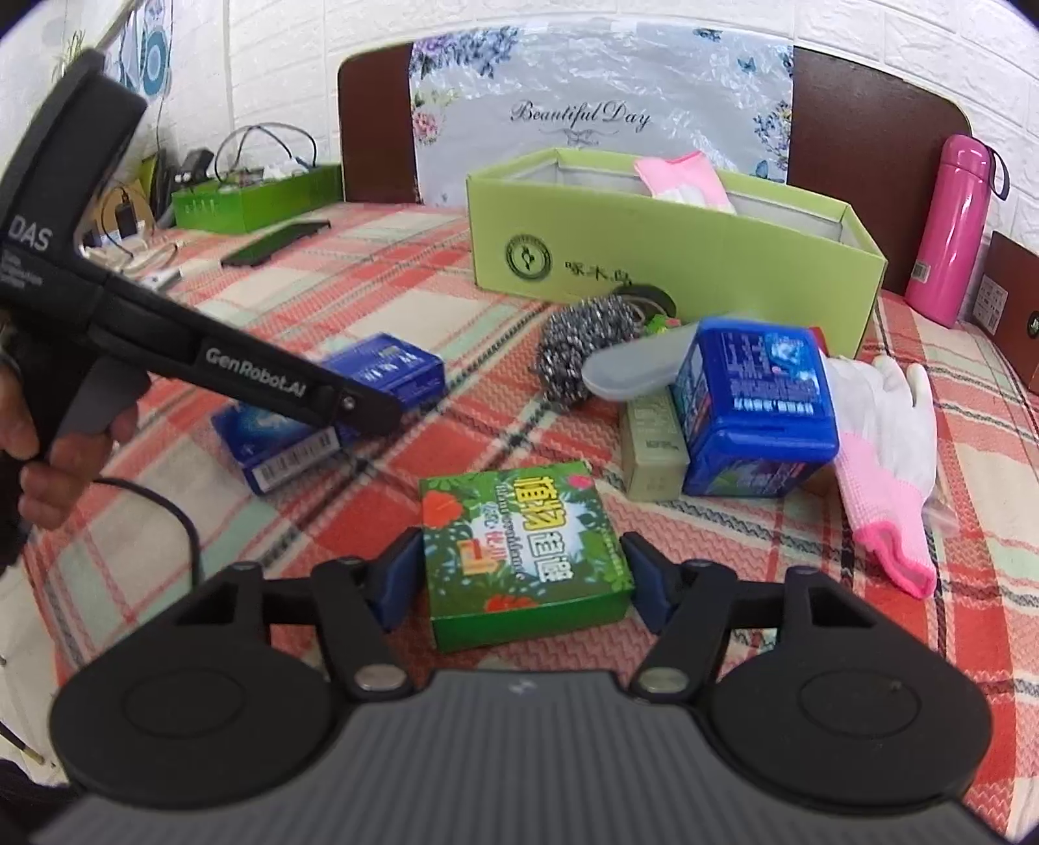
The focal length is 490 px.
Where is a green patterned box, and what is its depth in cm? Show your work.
Position in the image: (521, 533)
Edges: (424, 566), (618, 544)
Size in the image = √((618 − 424)² + (566 − 544)²) = 195 px
Physical size ≈ 5.3 cm
Depth = focal length × physical size / size in the image = 490 × 5.3 / 195 = 13.3 cm
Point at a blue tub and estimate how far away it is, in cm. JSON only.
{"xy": [759, 403], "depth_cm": 15.6}
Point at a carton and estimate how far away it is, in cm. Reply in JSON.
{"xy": [682, 240], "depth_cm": 26.4}
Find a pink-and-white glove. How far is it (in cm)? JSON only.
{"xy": [889, 468], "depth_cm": 17.2}
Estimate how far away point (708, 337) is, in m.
0.172
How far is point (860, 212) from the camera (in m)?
0.381
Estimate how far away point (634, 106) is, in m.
0.441
